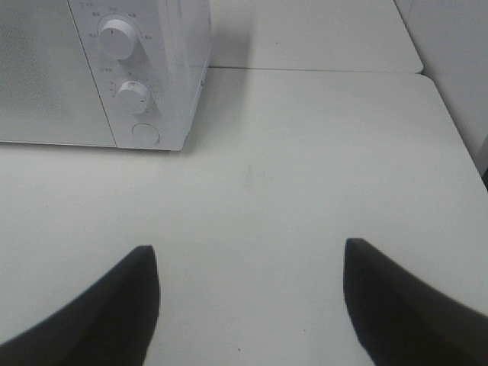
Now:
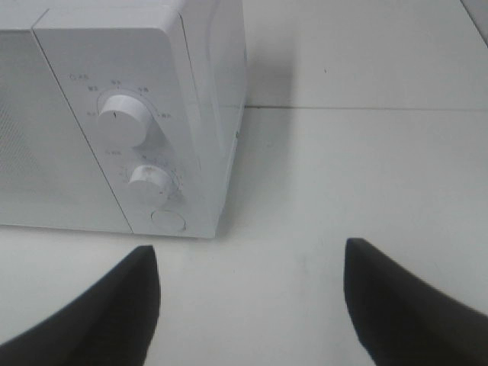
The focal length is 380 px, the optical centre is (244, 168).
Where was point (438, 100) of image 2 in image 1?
[363, 65]
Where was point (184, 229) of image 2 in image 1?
[158, 141]
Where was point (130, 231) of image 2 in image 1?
[115, 145]
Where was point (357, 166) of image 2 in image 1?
[296, 109]
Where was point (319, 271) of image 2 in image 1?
[261, 174]
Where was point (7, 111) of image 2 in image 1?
[28, 33]
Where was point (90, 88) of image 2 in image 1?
[93, 13]
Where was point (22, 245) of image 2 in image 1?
[24, 158]
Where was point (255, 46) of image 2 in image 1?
[219, 22]
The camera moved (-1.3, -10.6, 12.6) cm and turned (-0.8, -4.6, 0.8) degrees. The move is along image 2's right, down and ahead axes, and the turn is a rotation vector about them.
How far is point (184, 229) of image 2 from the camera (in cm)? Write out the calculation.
Same point in image 1: (158, 141)
Lens distortion: small
Corrected for the turn = (158, 141) rotated by (0.8, 4.6, -0.8) degrees = (189, 137)
Parallax in y = 137 - 229 = -92 px
Pixels from centre = 137 - 168 = -31 px
Depth = (focal length · move down - pixels from centre · move ahead) / parallax = (380 · (-10.6) - (-31) · 12.6) / (-92) = (-4028 - (-390.6)) / (-92) = -3637.4 / (-92) = 39.5 cm
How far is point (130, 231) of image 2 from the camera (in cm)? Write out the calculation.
Same point in image 1: (115, 145)
Lens distortion: small
Corrected for the turn = (115, 145) rotated by (0.8, 4.6, -0.8) degrees = (148, 142)
Parallax in y = 142 - 231 = -89 px
Pixels from centre = 142 - 168 = -26 px
Depth = (focal length · move down - pixels from centre · move ahead) / parallax = (380 · (-10.6) - (-26) · 12.6) / (-89) = (-4028 - (-327.6)) / (-89) = -3700.4 / (-89) = 41.6 cm
